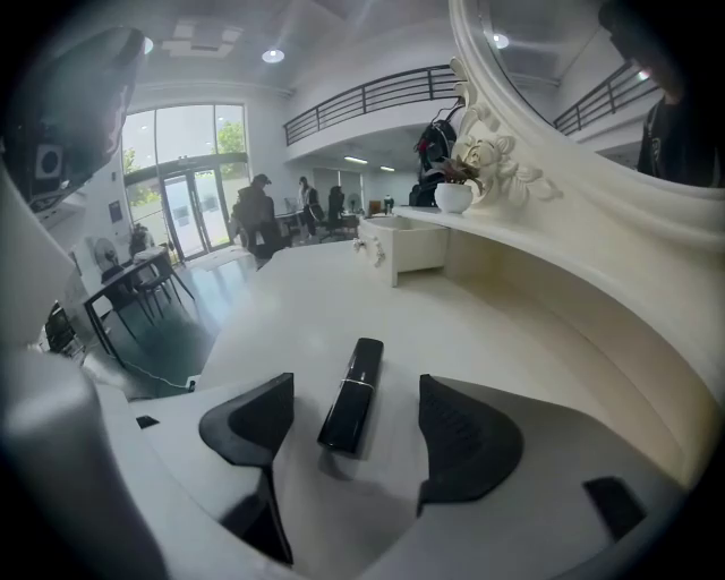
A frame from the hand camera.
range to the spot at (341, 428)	0.076 metres
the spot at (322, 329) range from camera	0.166 metres
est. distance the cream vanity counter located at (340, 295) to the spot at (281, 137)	6.073 metres
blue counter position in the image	blue counter not found
